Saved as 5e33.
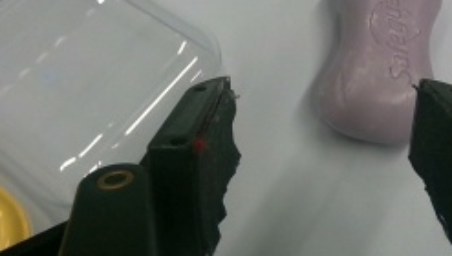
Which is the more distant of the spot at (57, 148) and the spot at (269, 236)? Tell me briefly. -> Looks like the spot at (57, 148).
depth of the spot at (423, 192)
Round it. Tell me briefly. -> Looks like 16cm.
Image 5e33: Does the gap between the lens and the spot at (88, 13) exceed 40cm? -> no
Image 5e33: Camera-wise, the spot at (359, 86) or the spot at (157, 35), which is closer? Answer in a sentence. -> The spot at (359, 86) is closest.
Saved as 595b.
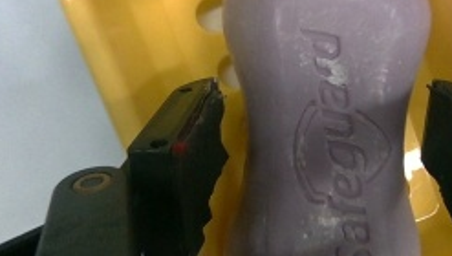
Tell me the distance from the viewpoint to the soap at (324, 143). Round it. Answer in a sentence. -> It's 8cm away.
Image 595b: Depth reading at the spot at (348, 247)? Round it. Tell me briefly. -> Estimated at 8cm.
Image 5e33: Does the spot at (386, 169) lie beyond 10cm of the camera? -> yes
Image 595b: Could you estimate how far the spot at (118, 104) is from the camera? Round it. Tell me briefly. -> Approximately 9cm.
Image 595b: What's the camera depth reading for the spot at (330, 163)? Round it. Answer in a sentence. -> That's 8cm.
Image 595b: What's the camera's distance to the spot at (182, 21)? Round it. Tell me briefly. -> Around 11cm.
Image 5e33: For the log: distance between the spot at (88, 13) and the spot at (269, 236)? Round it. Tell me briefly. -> roughly 15cm
